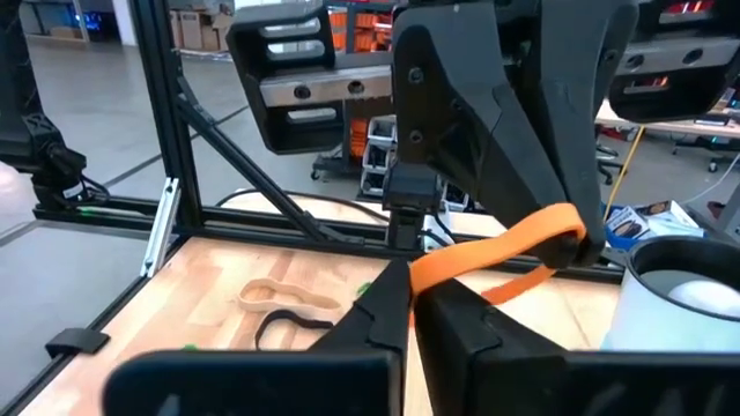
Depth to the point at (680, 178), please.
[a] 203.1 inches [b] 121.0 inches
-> b
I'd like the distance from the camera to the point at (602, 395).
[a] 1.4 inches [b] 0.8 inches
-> a
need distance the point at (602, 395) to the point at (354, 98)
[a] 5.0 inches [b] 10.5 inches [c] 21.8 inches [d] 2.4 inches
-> a
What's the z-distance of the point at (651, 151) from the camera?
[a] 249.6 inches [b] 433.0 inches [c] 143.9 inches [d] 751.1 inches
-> c
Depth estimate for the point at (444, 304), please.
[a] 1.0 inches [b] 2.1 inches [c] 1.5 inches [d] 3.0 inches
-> d
